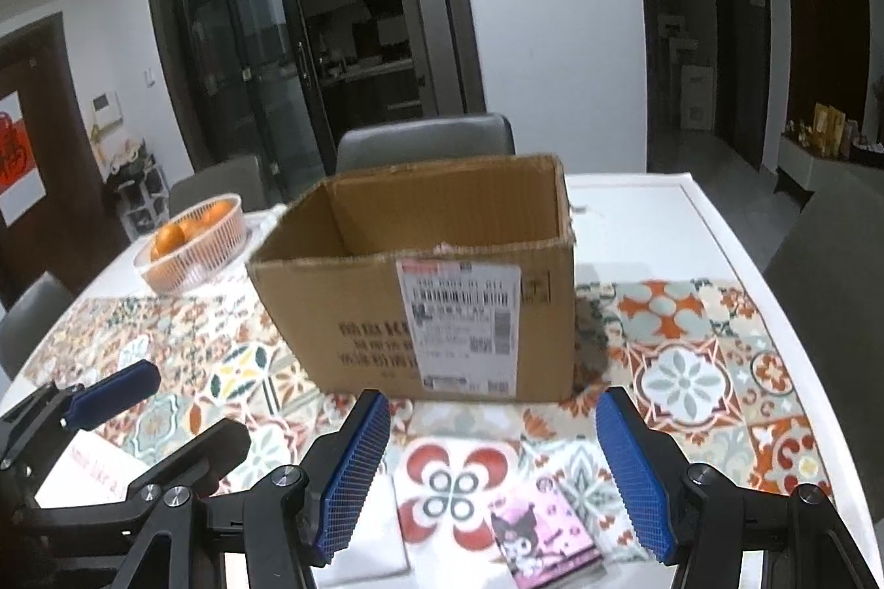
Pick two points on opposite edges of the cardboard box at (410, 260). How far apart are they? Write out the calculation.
True span ≈ 20.3 cm
Edges: (409, 164), (412, 398)
Apparent span = sqrt((412 - 409)^2 + (398 - 164)^2) = 234 px
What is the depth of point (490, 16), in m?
1.14
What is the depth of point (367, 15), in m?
2.94
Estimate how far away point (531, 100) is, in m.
1.31
